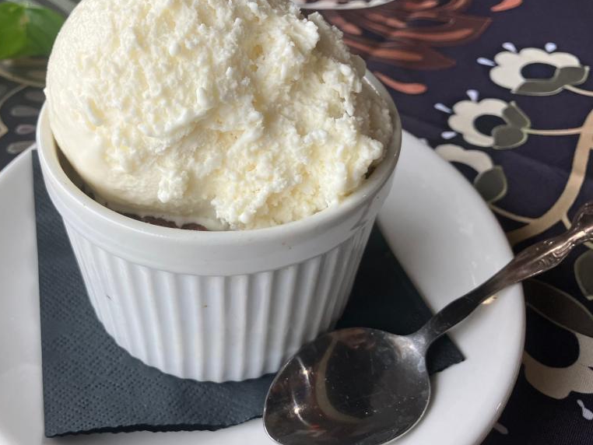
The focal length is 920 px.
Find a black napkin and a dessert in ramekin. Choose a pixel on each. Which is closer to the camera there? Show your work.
Black napkin: pixel (154, 394), depth ≈ 24.2 cm
Dessert in ramekin: pixel (215, 164), depth ≈ 21.9 cm
Depths: 21.9 < 24.2
Answer: dessert in ramekin
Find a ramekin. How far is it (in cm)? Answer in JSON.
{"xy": [217, 275], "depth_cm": 21.9}
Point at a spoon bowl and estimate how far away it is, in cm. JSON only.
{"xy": [348, 391], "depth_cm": 23.7}
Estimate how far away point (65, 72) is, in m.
0.227
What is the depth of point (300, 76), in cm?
22.3
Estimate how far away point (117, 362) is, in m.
0.251
